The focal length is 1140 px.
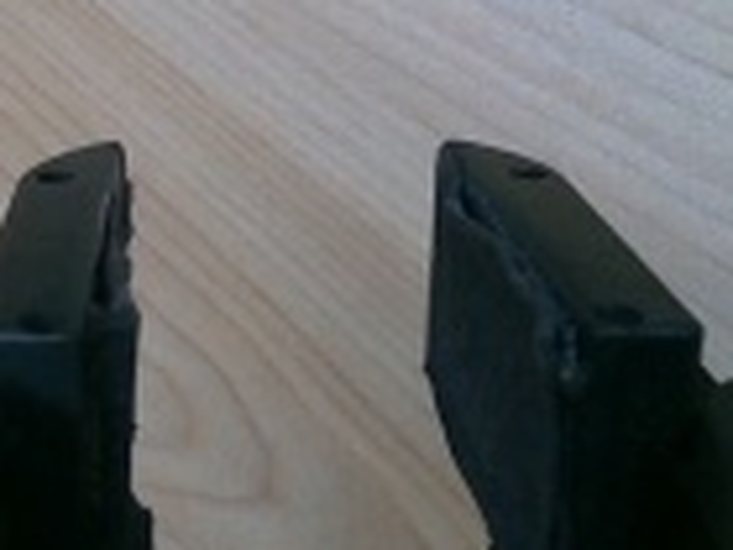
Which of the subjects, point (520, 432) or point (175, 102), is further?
point (175, 102)

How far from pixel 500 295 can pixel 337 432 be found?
0.253 feet

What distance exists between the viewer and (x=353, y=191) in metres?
0.168

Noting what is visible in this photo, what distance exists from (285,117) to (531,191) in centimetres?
8.4

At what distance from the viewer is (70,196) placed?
0.090m

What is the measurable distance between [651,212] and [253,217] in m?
0.055

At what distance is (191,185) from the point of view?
0.559ft

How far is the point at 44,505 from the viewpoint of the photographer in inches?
2.92

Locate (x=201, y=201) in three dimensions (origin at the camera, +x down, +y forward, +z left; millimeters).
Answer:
(-11, 170, 25)

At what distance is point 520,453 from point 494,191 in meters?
0.021

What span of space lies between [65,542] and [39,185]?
0.031 m

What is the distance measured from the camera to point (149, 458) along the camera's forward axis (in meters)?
0.161

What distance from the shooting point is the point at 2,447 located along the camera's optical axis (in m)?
0.073

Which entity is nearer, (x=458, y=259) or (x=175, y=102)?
(x=458, y=259)

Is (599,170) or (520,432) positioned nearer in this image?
(520,432)

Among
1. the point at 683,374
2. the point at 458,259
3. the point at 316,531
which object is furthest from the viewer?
the point at 316,531

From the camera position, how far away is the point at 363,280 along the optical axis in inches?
6.49

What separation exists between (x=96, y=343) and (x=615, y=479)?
35mm

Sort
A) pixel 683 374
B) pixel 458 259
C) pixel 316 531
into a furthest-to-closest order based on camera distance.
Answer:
pixel 316 531, pixel 458 259, pixel 683 374

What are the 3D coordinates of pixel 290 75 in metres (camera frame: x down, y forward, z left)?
(-0.031, 0.173, 0.012)

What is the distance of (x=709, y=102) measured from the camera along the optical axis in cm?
16.7

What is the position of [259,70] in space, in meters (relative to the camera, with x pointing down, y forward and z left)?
(-0.032, 0.174, 0.017)

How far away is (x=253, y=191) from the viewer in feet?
0.556
